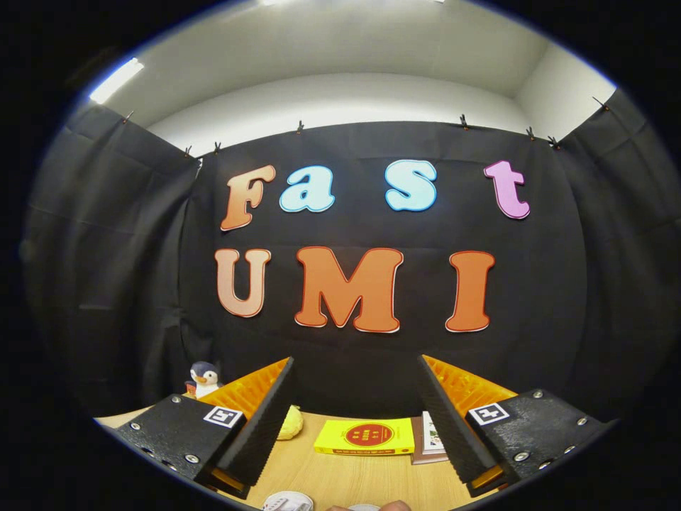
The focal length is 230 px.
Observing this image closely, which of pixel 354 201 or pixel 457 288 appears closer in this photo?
pixel 457 288

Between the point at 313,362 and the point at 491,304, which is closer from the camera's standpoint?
the point at 491,304

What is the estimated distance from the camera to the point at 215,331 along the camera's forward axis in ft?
3.104

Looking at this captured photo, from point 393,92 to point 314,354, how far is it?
1.572 meters

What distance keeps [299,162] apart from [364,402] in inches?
46.32

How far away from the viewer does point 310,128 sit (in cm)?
101.3

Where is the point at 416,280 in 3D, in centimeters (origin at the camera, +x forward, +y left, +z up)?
(74.5, -25.4, -9.6)

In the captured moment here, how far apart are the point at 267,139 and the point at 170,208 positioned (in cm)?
68.3

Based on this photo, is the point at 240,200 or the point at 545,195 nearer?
the point at 545,195

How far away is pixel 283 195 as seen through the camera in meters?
0.960

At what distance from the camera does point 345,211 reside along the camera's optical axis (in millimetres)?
862

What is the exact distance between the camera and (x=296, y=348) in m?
0.806

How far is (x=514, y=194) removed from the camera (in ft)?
2.311

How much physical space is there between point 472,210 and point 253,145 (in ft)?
3.791

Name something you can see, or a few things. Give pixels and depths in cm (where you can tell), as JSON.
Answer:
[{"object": "lit lamp strip", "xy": [117, 79]}, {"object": "black cloth wall", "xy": [355, 355], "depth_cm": 74.3}, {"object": "small penguin toy", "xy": [203, 380], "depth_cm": 55.7}, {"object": "wooden table", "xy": [349, 479]}]

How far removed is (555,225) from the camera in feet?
2.073

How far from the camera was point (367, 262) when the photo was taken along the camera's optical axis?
2.611 feet

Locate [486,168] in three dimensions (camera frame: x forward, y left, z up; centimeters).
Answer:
(75.2, -58.6, 41.8)
